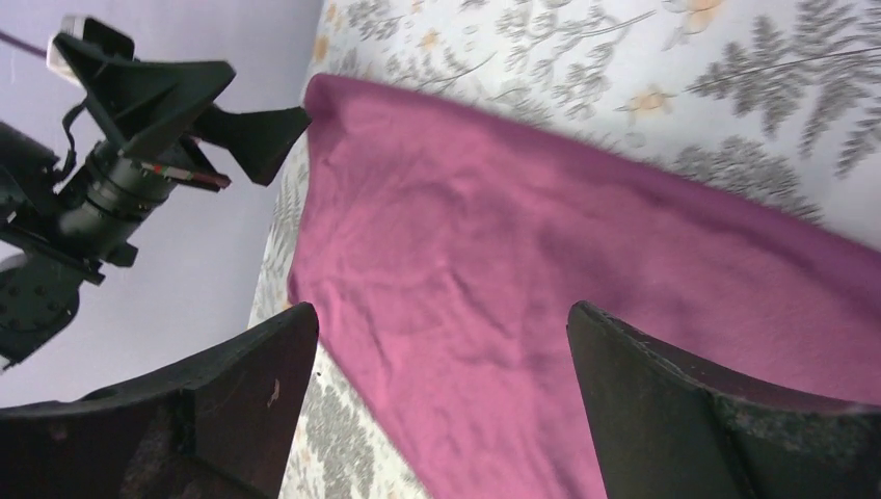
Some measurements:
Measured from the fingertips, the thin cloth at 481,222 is 5.3 in away.
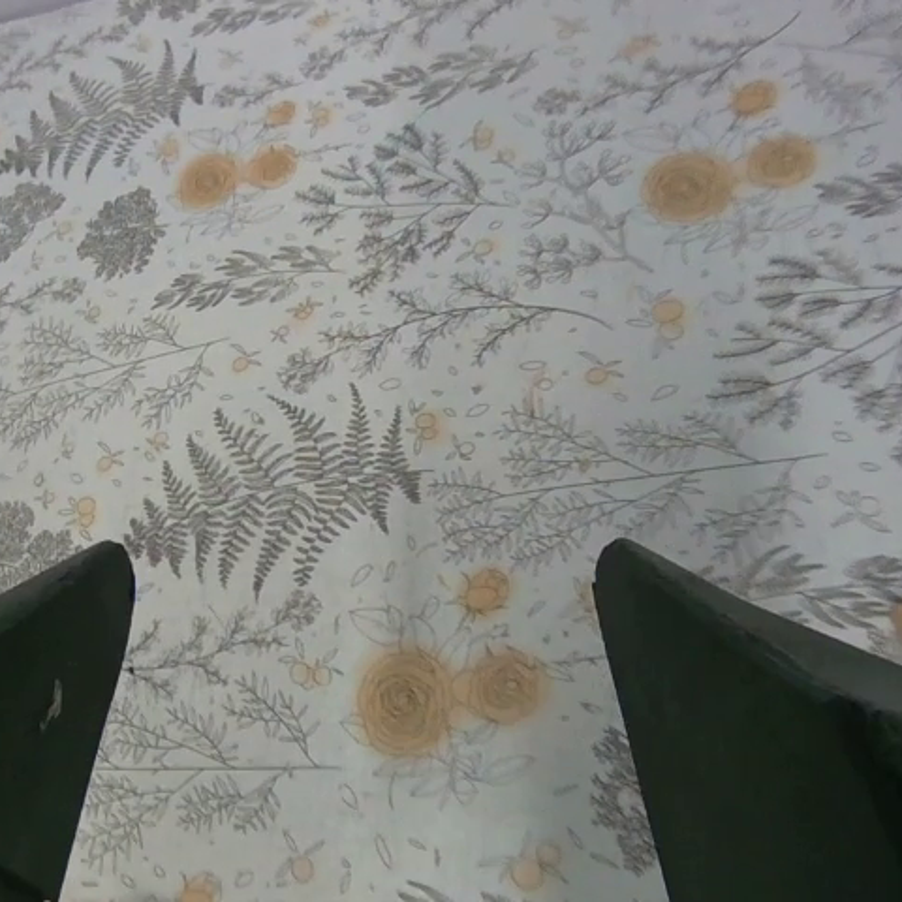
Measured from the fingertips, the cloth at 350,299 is 11.0 in away.
